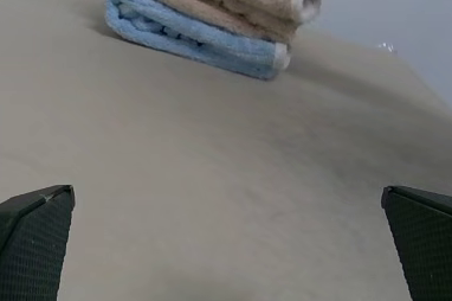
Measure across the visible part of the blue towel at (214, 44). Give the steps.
True size ≈ 14.6 cm
Endpoints: (105, 4), (281, 70)
Size in the image = √((281 − 105)² + (70 − 4)²) = 188 px
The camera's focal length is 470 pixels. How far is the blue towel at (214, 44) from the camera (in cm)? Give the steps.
Distance = focal length × true size / size in the image = 470 × 14.6 / 188 = 36.5 cm
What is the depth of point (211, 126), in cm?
26.0
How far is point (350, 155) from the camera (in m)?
0.27
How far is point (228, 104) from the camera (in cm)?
30.1
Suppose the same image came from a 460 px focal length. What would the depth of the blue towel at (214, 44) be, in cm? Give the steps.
Distance = focal length × true size / size in the image = 460 × 14.6 / 188 = 35.7 cm
